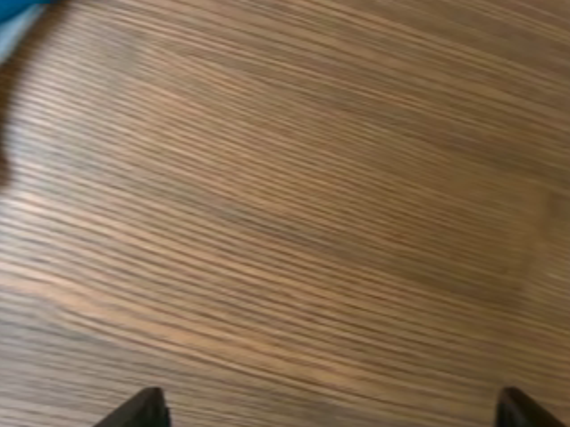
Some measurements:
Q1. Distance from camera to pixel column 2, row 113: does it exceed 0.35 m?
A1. no

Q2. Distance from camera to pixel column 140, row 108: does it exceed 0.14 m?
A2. yes

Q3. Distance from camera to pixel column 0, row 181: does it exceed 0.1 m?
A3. yes

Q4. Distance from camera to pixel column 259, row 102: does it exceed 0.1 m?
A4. yes

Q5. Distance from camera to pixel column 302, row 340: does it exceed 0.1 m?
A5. yes

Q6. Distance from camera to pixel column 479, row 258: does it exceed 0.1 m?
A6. yes

